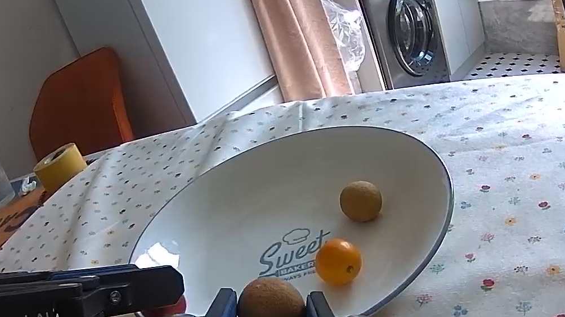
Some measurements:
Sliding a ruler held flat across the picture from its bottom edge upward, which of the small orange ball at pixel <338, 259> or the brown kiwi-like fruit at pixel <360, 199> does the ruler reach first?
the small orange ball
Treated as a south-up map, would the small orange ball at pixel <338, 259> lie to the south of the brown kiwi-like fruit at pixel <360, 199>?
no
